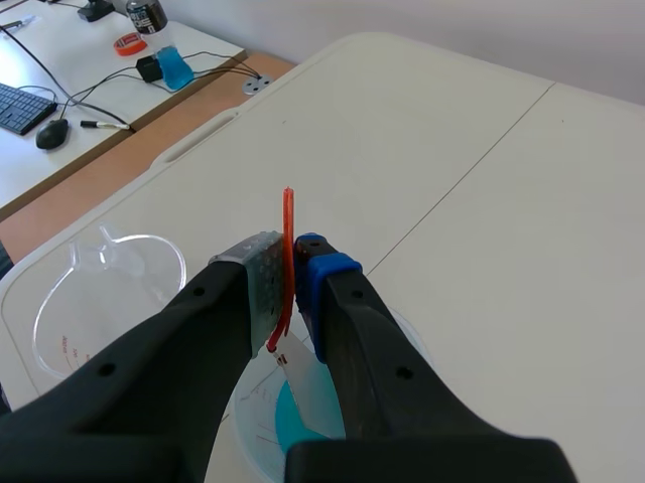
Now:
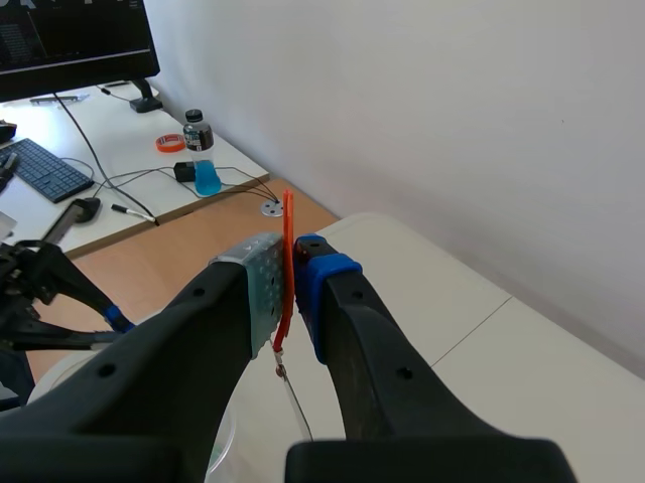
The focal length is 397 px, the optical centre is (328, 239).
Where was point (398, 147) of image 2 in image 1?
out of view
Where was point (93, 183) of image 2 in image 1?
[56, 105]
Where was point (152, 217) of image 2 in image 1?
[126, 125]
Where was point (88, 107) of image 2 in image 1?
[36, 30]
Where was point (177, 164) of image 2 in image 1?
[139, 61]
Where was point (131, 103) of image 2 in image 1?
[80, 12]
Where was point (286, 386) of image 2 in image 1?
hidden
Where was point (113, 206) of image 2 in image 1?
[82, 123]
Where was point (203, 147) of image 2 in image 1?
[155, 27]
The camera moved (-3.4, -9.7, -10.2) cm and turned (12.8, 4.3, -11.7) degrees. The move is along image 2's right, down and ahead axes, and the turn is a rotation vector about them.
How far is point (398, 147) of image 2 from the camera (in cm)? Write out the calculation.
Match in image 1: out of view, so can't triangulate
Depth ≈ 76.9 cm
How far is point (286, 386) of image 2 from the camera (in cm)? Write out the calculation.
Match in image 1: hidden, so can't triangulate
Depth ≈ 43.3 cm
